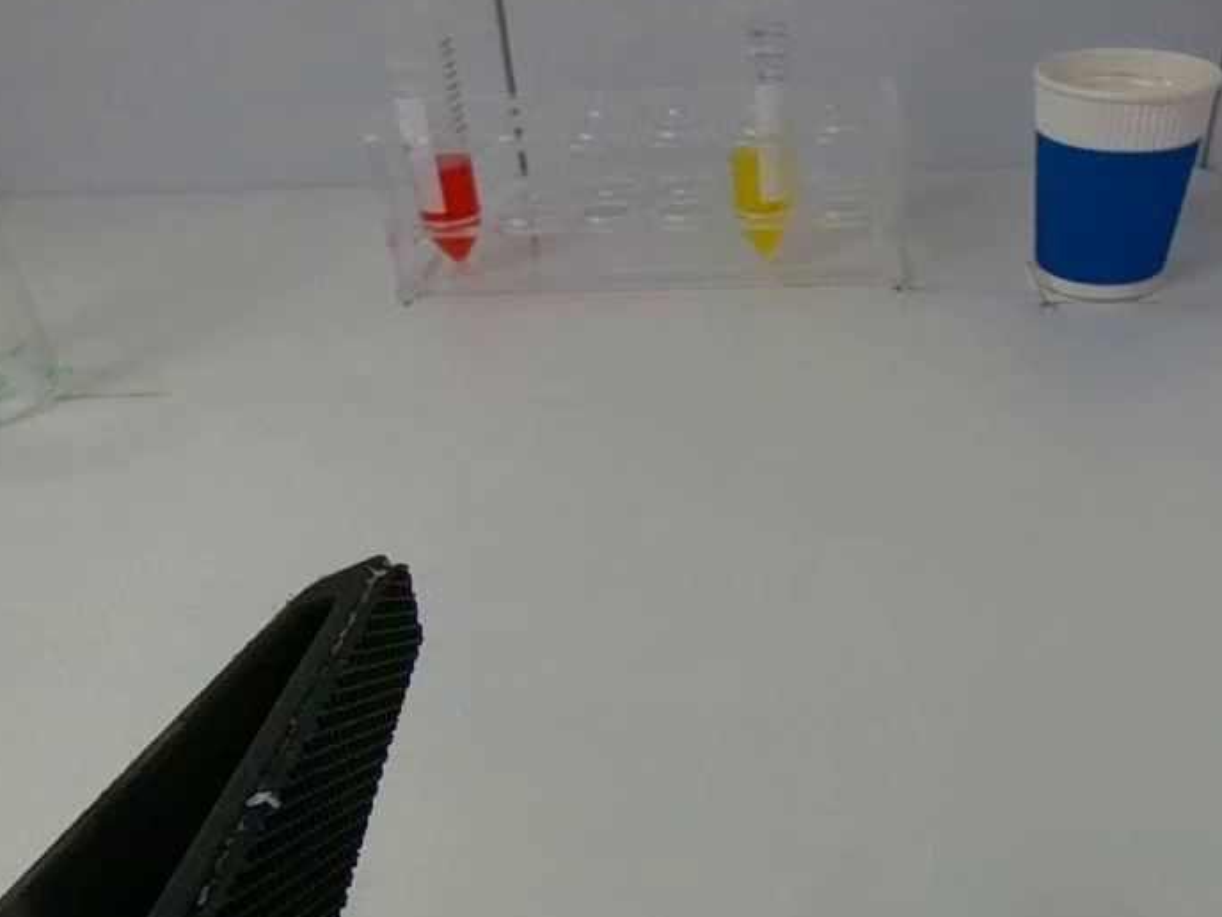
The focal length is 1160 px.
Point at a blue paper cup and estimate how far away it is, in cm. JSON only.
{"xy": [1121, 95], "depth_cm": 45.6}
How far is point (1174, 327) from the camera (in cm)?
49.7
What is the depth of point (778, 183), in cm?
51.7
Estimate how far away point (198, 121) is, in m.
0.659
